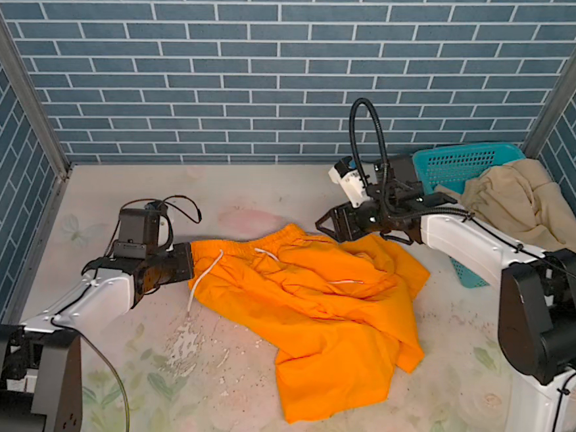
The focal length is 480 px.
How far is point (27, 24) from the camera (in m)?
0.997
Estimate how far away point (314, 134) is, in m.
1.205
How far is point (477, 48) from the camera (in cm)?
102.7
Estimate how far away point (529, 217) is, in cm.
104.0
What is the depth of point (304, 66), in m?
1.065
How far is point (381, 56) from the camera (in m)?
1.050
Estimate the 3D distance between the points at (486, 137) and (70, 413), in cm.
111.2
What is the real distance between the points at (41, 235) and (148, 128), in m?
0.367
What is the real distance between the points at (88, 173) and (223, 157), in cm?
34.7
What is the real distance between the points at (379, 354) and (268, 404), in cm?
21.8
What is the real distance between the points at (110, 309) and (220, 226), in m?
0.531
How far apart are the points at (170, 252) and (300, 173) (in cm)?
49.7
